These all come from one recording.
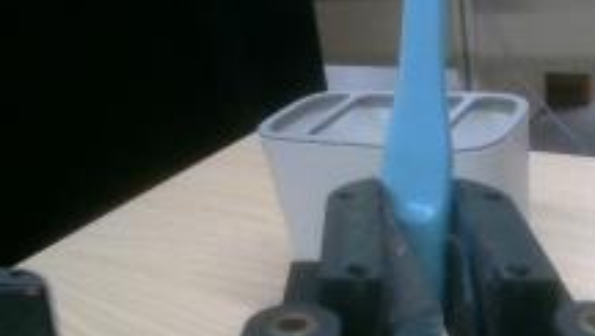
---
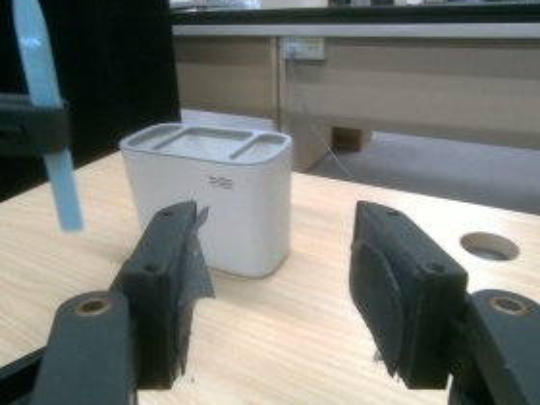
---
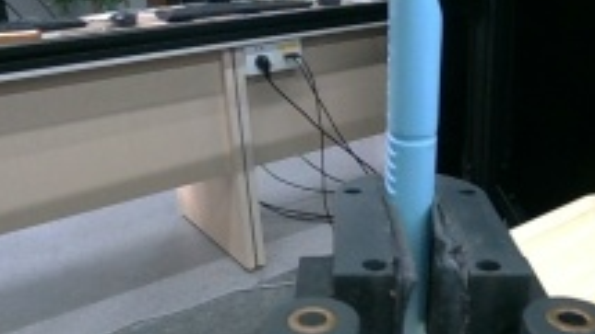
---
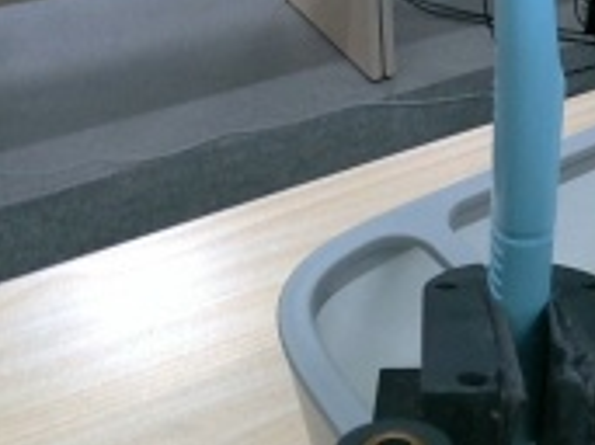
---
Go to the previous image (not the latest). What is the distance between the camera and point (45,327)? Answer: Approx. 176.3 centimetres
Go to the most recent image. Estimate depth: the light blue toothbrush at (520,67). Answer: Approx. 8.4 centimetres
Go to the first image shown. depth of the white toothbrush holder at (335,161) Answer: Approx. 32.1 centimetres
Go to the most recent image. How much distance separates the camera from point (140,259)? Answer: Approx. 33.9 centimetres
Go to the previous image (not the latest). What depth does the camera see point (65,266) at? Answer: Approx. 208.9 centimetres
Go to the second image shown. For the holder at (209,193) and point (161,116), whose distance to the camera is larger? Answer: Point (161,116)
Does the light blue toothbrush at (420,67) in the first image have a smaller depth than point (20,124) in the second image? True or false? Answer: True
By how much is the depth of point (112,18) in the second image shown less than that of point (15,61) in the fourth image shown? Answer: 89.3 centimetres
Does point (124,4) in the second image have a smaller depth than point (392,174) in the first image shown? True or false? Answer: False
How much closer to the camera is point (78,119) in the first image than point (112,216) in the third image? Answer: 129.6 centimetres
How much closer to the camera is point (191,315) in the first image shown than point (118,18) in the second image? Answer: 85.7 centimetres
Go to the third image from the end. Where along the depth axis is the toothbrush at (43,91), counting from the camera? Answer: Approx. 19.4 centimetres
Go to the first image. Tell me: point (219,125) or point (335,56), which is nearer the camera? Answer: Point (219,125)
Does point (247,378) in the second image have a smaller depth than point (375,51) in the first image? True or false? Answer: True
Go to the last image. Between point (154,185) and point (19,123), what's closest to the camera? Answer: Point (154,185)
